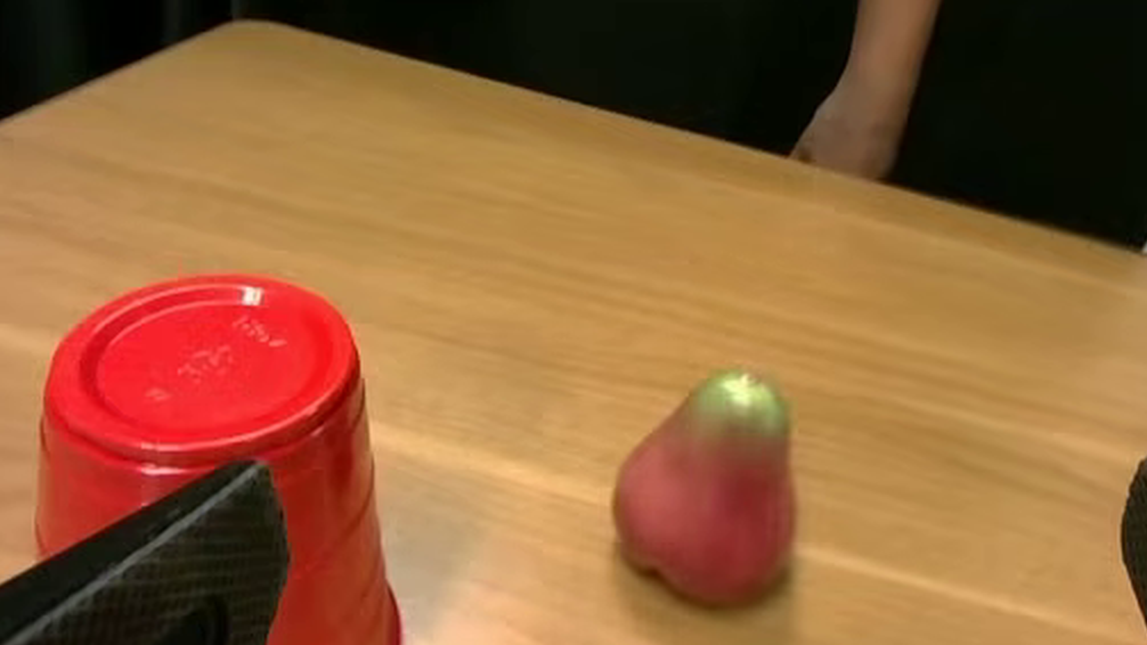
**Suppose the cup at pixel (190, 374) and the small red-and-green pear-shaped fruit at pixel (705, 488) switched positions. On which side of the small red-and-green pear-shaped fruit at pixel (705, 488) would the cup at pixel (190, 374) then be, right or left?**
right

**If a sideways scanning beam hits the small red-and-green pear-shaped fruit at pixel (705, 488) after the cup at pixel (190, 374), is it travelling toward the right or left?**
right

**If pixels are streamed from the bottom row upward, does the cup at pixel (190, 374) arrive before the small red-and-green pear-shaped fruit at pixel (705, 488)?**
no

